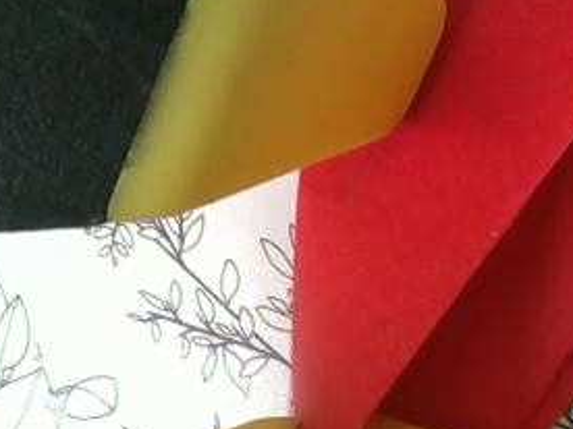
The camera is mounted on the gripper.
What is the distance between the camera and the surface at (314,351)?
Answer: 3.7 inches.
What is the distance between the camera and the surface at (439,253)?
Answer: 3.4 inches.
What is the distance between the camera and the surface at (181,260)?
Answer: 4.2 inches.
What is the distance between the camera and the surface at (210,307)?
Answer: 4.2 inches.
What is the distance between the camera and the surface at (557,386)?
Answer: 3.4 inches.
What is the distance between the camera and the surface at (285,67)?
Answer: 2.4 inches.
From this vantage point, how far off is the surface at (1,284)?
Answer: 4.8 inches.
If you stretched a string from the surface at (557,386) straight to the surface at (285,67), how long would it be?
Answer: 1.9 inches.
